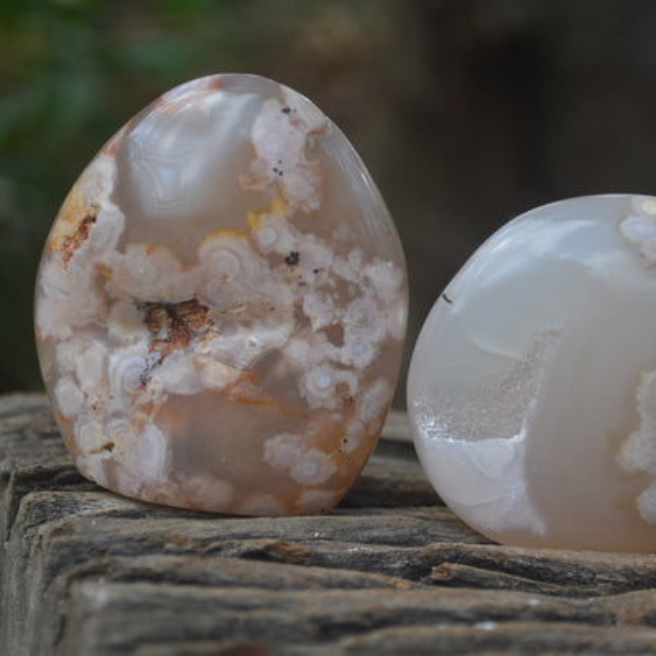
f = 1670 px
How wide is the rounded agate stone located at (224, 306) from the gripper's point of view?
Answer:
6.2 cm
Tell me how far into the scene the rounded agate stone located at (224, 306) sits, measured from the camera.
Answer:
28.1 cm
